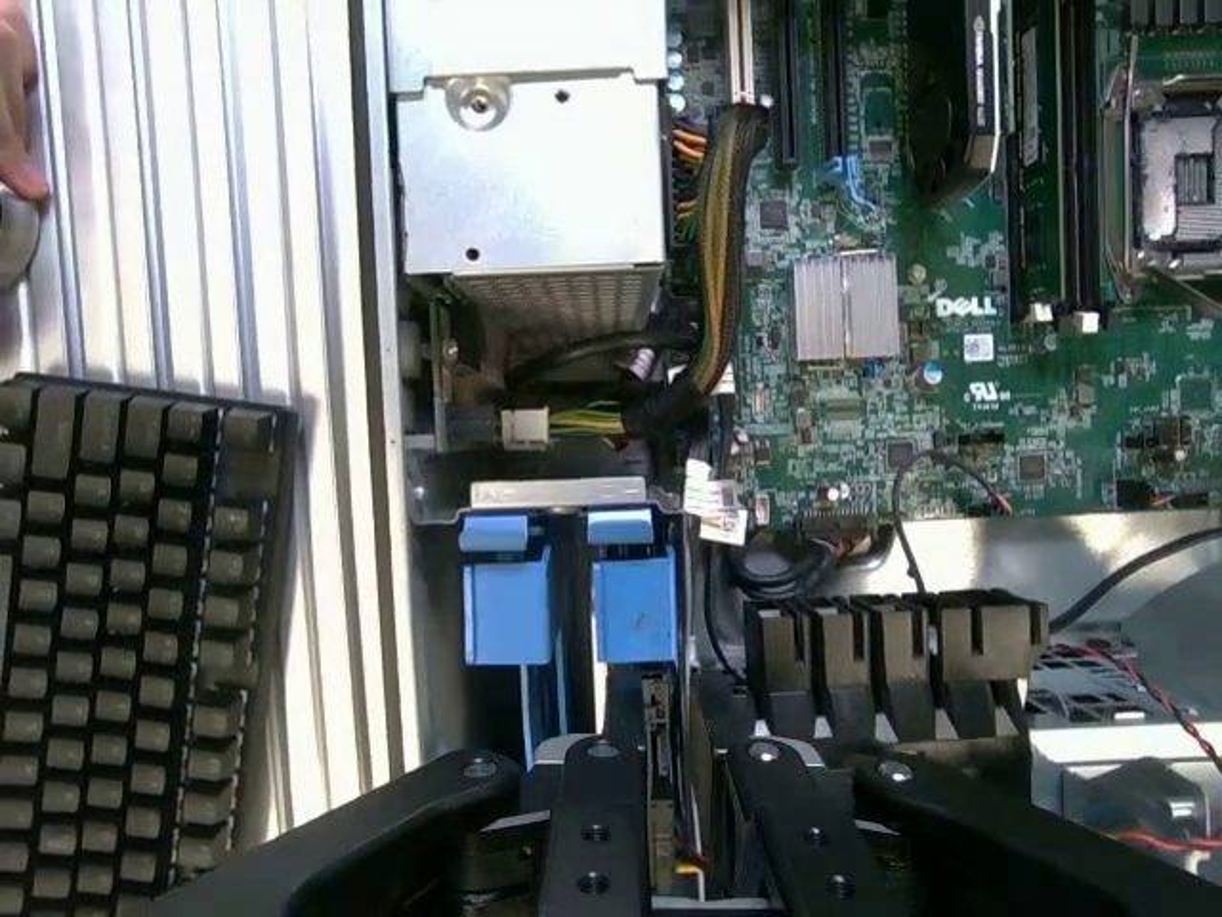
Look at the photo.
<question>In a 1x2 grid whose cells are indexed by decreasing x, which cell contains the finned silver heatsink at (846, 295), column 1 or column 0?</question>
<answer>Column 0.</answer>
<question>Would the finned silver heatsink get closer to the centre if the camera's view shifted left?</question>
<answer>No.</answer>
